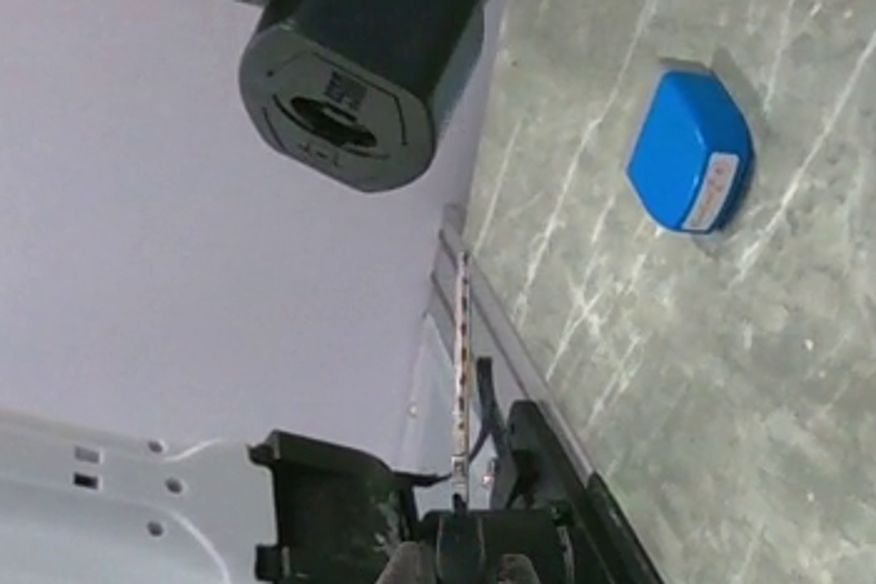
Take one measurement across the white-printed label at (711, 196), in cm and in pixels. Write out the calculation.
Physical size ≈ 2.6 cm
Endpoints: (697, 229), (729, 156)
Apparent size = √((729 - 697)² + (229 - 156)²) = 80 px
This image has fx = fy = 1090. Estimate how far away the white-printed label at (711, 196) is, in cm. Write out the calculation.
Depth = focal length · physical size / apparent size = 1090 · 2.6 / 80 = 35.4 cm
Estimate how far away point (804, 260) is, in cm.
32.4
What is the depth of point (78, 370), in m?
0.67
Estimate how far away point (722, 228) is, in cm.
36.9
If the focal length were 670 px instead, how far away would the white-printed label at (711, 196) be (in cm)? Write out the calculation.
Depth = focal length · physical size / apparent size = 670 · 2.6 / 80 = 21.8 cm
